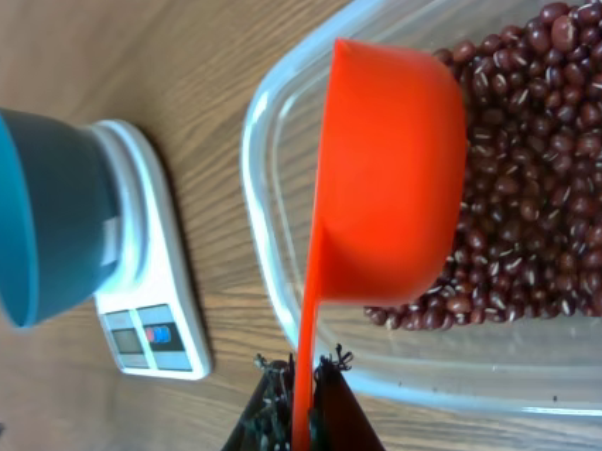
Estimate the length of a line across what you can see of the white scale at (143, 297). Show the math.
True size ≈ 21.3 cm
Opposite edges: (102, 120), (163, 376)
Size in the image = √((163 − 102)² + (376 − 120)²) = 263 px
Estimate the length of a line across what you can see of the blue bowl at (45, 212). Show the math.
True size ≈ 13.9 cm
Opposite edges: (26, 113), (65, 310)
Size in the image = √((65 − 26)² + (310 − 113)²) = 201 px
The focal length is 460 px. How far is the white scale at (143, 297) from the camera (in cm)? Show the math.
Distance from the camera = focal length × true size ÷ size in the image = 460 × 21.3 ÷ 263 = 37.3 cm
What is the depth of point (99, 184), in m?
0.32
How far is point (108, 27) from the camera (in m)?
0.40
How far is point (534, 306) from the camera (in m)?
0.14
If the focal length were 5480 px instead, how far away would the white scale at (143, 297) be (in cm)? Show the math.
Distance from the camera = focal length × true size ÷ size in the image = 5480 × 21.3 ÷ 263 = 443.8 cm
